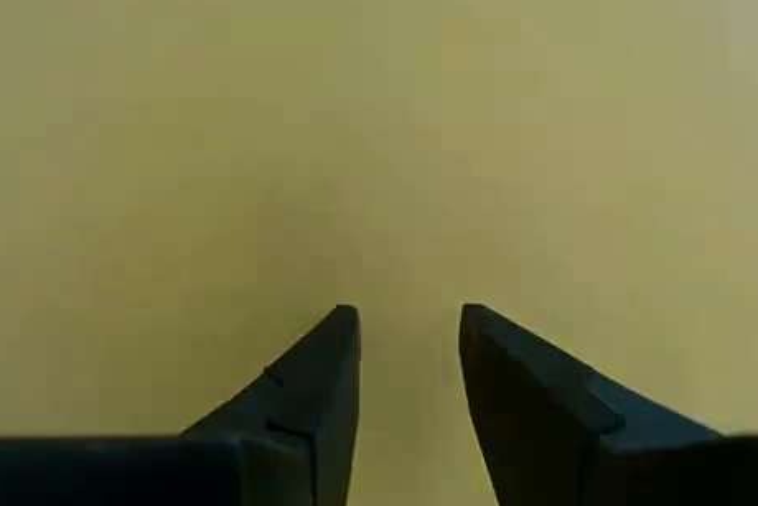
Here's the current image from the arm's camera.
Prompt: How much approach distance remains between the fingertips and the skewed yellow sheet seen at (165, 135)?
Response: 1.1cm

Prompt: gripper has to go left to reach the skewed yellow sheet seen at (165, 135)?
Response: yes

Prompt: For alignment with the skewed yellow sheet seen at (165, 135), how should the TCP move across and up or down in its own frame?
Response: left 5.1cm, up 3.9cm

